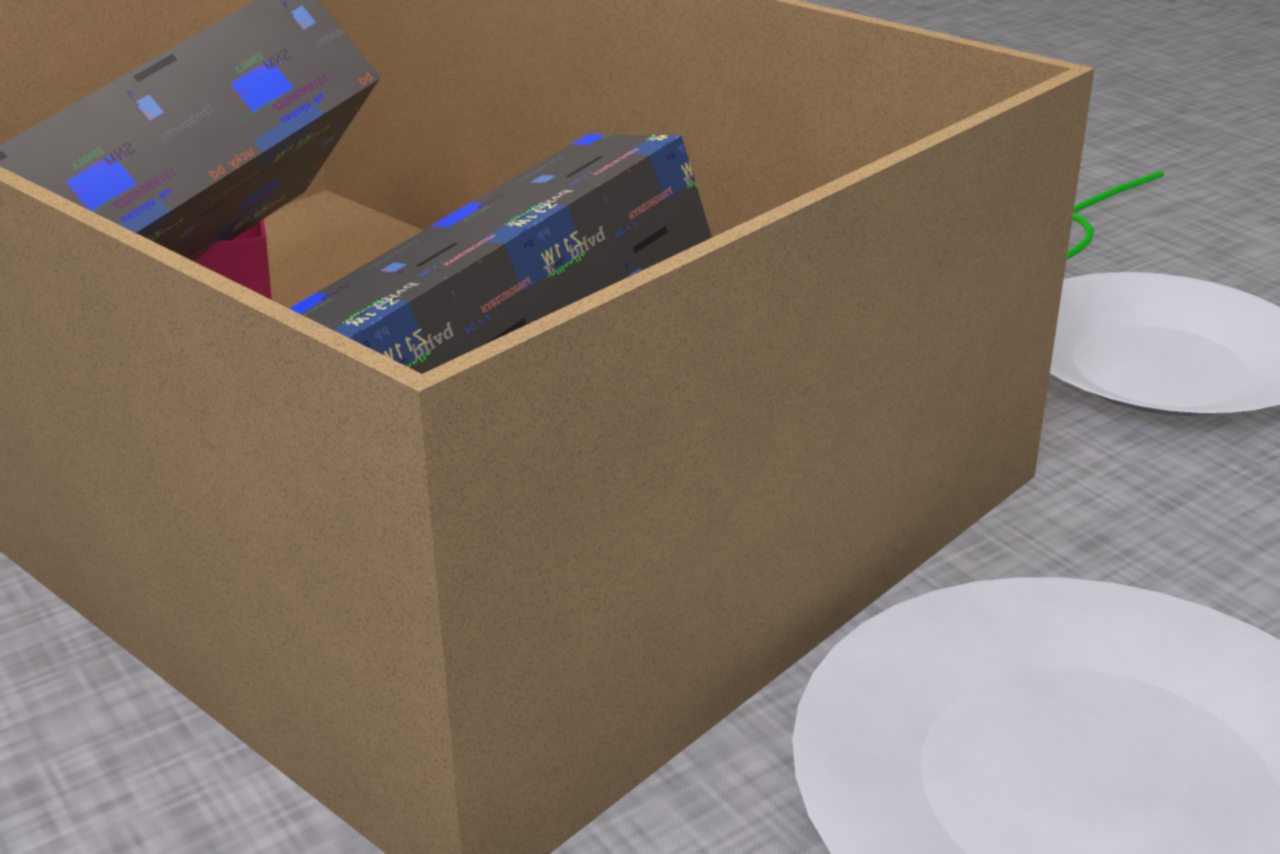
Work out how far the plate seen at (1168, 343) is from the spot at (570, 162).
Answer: 40.5 cm.
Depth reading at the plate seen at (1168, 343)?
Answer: 93.5 cm.
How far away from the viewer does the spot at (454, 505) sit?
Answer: 48.0 cm.
